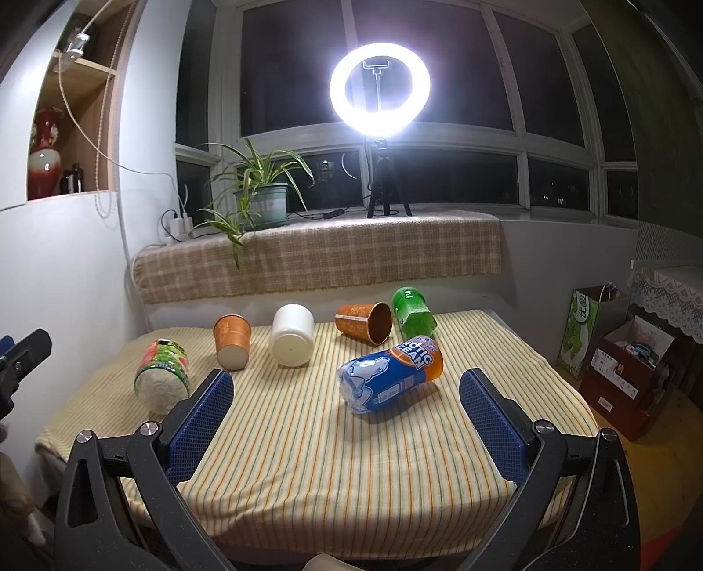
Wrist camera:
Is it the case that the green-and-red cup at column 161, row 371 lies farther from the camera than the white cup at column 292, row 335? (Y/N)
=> N
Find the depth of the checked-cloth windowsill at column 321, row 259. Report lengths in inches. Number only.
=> 21.6
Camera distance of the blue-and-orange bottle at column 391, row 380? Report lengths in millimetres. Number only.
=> 285
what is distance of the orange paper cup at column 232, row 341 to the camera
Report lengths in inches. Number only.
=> 15.2
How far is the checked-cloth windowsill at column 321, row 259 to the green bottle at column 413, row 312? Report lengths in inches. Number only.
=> 8.8
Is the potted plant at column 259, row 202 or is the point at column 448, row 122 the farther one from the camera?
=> point at column 448, row 122
